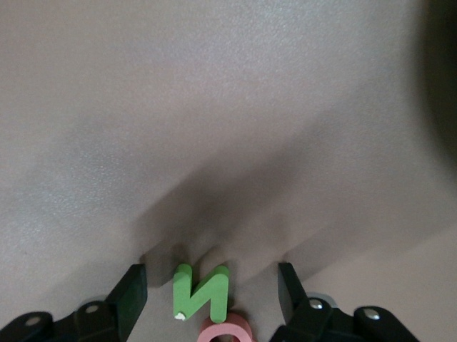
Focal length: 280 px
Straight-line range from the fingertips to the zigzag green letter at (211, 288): 1.6 cm.
